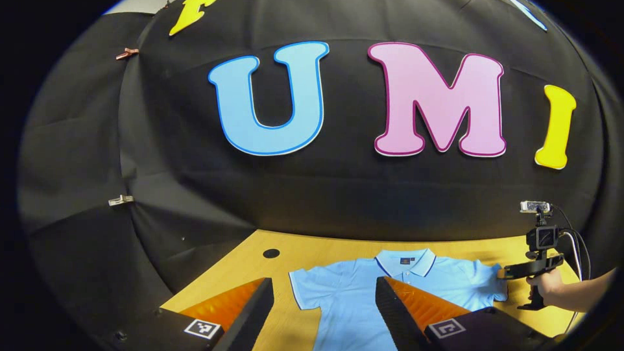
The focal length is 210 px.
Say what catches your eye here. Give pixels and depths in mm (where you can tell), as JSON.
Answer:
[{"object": "shirt", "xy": [358, 313], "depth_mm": 322}, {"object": "table", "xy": [287, 345]}]

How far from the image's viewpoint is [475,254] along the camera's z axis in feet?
1.360

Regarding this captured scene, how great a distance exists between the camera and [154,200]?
23.52 inches

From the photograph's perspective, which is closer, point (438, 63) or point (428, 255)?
point (438, 63)

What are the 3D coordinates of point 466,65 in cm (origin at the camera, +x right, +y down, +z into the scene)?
(34.7, -30.3, 31.9)

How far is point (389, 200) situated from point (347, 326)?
35.3 centimetres

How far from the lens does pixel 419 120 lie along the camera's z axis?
15.84 inches

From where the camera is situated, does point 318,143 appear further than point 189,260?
No

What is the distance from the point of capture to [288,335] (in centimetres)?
27.7

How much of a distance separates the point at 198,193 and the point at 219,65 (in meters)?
0.470

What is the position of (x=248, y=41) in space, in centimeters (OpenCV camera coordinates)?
(-17.8, -40.9, 43.1)

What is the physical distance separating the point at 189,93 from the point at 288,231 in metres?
0.604

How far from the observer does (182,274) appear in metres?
0.636

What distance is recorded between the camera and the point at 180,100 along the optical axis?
53.9 cm

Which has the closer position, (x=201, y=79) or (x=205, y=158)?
(x=201, y=79)

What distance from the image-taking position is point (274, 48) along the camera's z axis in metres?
0.426

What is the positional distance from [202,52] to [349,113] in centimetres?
50.8

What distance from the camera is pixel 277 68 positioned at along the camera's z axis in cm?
44.1
